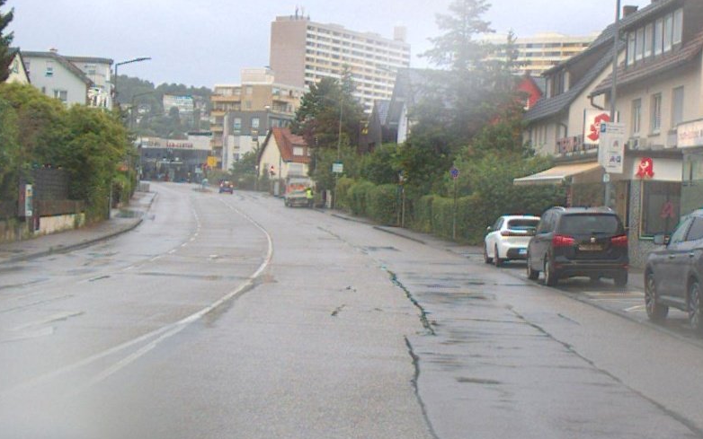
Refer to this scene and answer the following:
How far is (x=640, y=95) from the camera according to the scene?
52035 millimetres

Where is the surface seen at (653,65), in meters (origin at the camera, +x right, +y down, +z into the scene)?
(10.28, -4.98, 49.09)

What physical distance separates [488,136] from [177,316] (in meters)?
49.6

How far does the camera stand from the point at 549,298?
2756 cm

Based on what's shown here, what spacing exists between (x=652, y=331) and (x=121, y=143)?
51211 millimetres

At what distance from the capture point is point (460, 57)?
78978 millimetres

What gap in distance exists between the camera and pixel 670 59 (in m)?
46.5

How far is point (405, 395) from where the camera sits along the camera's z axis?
42.0 ft

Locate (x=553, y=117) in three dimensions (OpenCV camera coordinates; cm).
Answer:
(963, -467, 6903)

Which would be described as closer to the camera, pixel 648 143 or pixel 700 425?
pixel 700 425

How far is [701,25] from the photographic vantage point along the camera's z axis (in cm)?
4694

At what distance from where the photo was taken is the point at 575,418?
11.4 metres

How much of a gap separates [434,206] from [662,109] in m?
21.6

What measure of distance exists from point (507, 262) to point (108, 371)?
1172 inches

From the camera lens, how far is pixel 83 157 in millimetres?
68006

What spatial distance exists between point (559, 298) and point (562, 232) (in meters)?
5.07

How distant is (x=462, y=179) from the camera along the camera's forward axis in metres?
65.1

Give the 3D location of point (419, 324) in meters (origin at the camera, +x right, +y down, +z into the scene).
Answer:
(0.97, 1.42, 20.56)

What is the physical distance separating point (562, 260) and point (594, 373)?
17.7 m
